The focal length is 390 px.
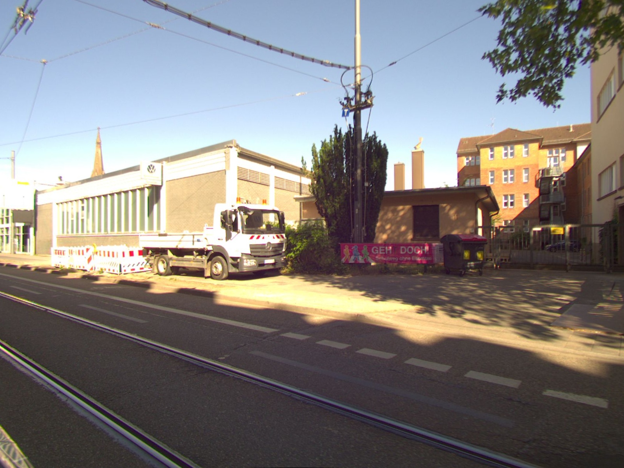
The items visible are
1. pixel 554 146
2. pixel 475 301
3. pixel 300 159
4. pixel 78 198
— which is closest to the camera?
pixel 475 301

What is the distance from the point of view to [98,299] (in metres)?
9.99

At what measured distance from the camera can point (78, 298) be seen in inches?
405

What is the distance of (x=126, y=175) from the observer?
24.6 metres

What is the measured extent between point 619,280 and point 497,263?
409 centimetres

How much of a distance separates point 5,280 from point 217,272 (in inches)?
366

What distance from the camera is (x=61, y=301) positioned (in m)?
9.60

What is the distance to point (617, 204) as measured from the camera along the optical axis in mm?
17220

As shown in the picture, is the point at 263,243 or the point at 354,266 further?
the point at 354,266

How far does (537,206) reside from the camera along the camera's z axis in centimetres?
6673

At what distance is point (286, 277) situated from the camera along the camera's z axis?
1472 cm

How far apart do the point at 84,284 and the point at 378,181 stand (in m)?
11.8

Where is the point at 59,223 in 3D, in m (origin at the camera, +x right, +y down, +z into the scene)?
(-21.77, -0.88, 32.64)

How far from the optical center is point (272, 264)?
13718 mm

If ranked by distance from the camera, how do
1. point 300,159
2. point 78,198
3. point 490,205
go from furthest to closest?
point 78,198 → point 490,205 → point 300,159

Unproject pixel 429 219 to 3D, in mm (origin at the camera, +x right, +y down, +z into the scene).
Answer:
(5286, -625, 17717)

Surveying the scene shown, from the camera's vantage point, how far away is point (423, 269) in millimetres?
16351

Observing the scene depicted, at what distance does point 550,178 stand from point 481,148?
12.2 m

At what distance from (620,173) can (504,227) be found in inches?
214

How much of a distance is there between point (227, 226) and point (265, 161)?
23.5 feet

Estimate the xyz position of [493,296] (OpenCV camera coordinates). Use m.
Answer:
(4.51, 1.52, 9.87)

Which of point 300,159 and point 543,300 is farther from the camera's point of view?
point 300,159

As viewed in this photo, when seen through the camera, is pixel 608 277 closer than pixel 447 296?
No
